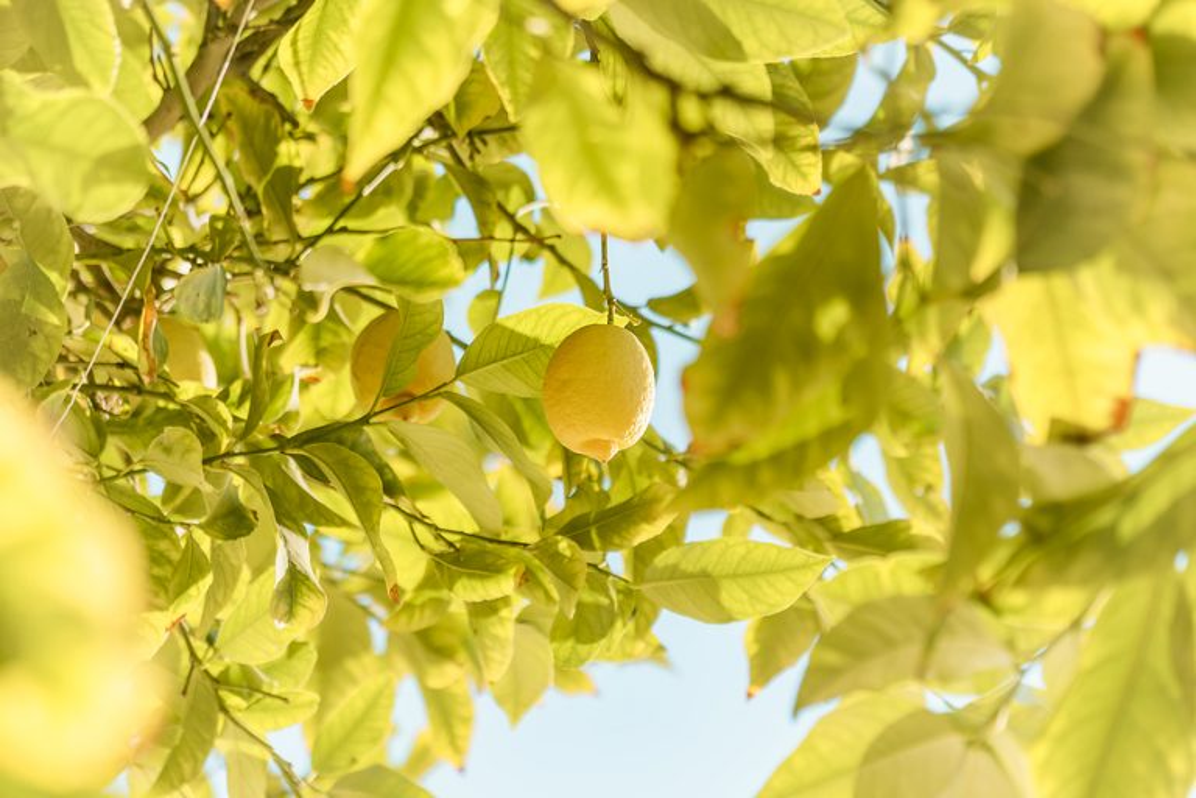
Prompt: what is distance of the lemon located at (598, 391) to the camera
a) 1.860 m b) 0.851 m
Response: b) 0.851 m

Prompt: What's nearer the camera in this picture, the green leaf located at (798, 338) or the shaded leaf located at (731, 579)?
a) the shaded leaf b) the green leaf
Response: b) the green leaf

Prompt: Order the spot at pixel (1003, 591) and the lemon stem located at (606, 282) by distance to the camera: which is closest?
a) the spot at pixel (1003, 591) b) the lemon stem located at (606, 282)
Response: a) the spot at pixel (1003, 591)

